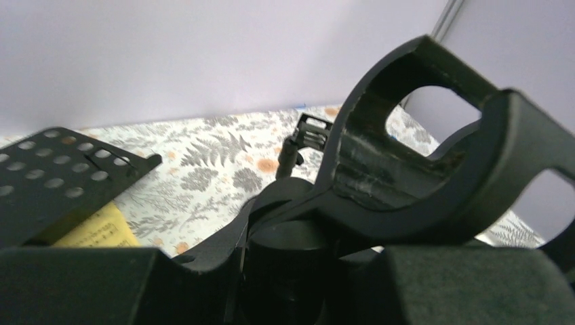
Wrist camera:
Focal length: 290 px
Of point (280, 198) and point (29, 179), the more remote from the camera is point (29, 179).
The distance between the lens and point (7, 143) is 52.0 centimeters.
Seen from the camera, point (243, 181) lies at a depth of 57.0 centimeters.
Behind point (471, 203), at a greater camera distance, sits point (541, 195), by 61.5 centimeters.
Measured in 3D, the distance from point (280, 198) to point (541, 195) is 80.6 centimeters.
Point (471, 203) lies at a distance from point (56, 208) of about 50.1 centimeters.
